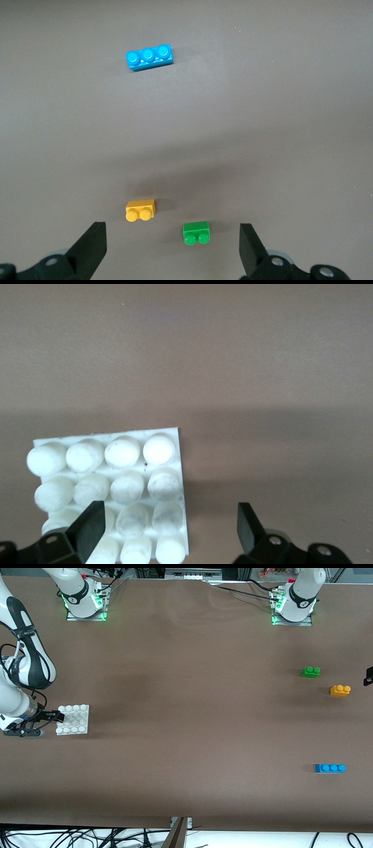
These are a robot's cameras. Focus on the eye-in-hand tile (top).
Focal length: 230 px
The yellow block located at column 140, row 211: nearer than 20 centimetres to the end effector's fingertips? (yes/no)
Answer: no
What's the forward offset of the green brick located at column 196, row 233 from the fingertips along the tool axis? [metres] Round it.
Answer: Still 0.36 metres.
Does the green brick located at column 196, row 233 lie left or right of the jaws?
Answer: I'm going with right.
